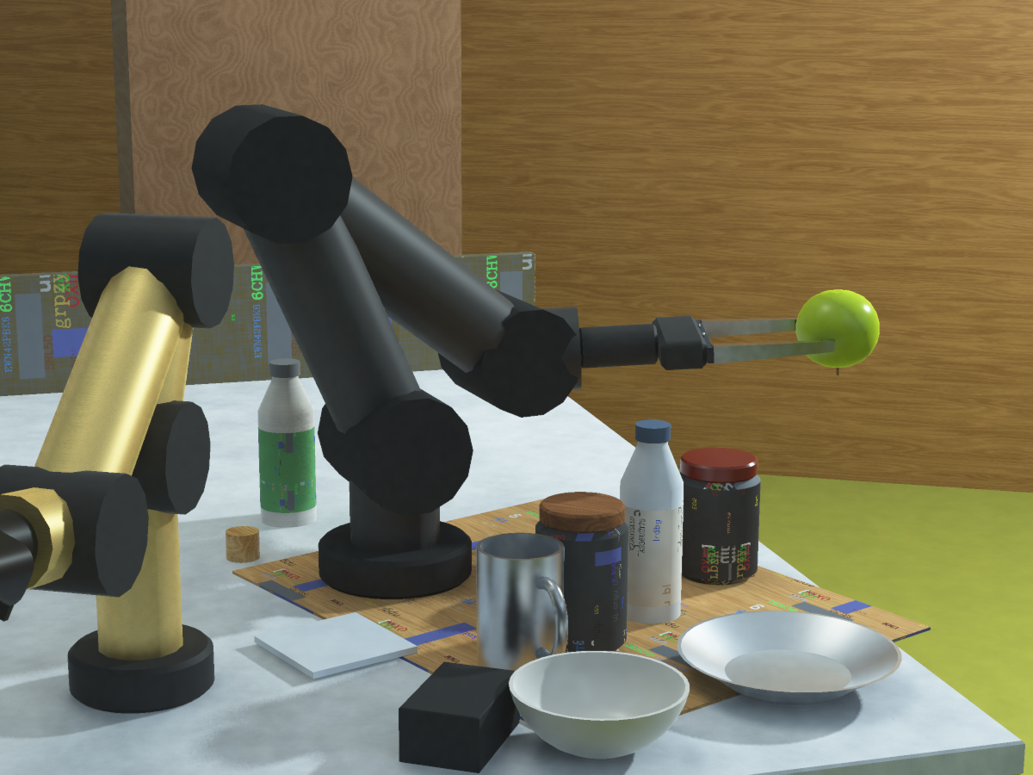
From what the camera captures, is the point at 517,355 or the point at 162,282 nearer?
the point at 162,282

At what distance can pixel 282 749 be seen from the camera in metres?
1.366

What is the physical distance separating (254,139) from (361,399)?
25.1cm

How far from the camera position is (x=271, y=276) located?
161.0cm

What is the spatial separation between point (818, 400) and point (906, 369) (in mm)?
212

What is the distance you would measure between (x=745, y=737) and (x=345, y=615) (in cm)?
39.1

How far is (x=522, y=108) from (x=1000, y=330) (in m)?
1.186

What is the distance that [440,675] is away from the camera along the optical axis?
139.4cm

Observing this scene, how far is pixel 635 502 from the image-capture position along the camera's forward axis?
5.219 feet

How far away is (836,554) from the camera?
12.546ft

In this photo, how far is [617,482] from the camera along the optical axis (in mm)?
2036

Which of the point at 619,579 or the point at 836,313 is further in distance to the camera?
the point at 836,313

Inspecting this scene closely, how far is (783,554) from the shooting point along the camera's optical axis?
12.560 ft

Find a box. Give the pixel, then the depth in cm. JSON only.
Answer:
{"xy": [457, 717], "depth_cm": 132.3}

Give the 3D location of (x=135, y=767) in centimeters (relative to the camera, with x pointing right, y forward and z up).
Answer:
(-26.9, 133.6, -26.9)

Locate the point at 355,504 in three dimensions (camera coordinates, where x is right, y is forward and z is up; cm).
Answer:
(-14.5, 169.4, -10.5)

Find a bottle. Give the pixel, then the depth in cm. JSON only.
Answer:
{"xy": [287, 449], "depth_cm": 185.9}

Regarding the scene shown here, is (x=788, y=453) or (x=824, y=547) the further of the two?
(x=788, y=453)

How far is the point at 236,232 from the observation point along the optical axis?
280.8 cm
